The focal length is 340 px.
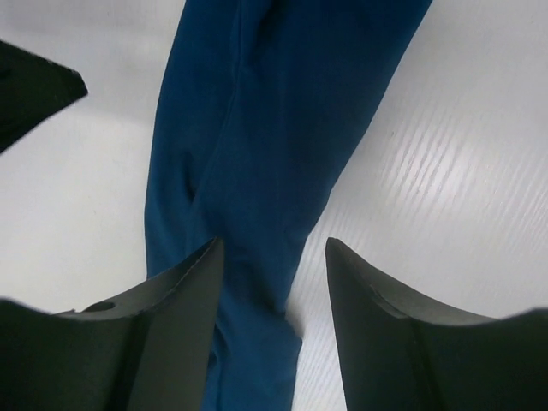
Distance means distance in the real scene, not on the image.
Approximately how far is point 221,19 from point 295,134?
0.090 m

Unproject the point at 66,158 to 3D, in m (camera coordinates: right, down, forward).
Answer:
(-0.183, -0.045, 0.290)

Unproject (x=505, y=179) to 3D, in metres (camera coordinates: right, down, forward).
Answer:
(0.149, -0.020, 0.213)

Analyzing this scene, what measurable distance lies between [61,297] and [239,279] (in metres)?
0.212

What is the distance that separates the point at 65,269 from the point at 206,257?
0.930ft

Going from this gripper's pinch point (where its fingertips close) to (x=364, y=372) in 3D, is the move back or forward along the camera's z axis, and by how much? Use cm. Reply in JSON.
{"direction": "back", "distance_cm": 6.5}

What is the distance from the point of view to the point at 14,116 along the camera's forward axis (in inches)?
5.60

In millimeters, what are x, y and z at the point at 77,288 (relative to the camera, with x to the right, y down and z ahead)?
(-198, 78, 331)

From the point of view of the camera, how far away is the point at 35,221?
1.047ft

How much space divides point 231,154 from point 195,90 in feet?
0.170

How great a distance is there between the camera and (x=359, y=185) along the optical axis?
0.237 m

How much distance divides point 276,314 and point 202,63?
195mm

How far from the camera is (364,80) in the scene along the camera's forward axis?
0.679 ft

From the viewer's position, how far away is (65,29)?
256mm

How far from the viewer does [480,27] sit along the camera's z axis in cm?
19.5

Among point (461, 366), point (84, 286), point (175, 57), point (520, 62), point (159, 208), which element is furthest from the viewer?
point (84, 286)

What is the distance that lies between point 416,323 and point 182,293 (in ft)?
0.185

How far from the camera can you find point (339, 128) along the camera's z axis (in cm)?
21.7

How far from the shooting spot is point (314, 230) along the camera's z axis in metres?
0.254

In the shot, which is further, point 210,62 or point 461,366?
point 210,62

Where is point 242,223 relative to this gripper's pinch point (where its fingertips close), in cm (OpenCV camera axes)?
(-2.2, -0.8, 9.8)

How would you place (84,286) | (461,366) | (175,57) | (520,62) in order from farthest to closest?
1. (84,286)
2. (175,57)
3. (520,62)
4. (461,366)

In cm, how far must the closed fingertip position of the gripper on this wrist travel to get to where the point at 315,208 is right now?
8.5

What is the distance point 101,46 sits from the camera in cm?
25.3

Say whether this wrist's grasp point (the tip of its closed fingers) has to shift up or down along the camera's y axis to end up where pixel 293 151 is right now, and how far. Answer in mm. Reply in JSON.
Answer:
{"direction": "up", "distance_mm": 57}

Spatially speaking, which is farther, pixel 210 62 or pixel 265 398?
pixel 265 398

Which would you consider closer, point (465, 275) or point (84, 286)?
point (465, 275)
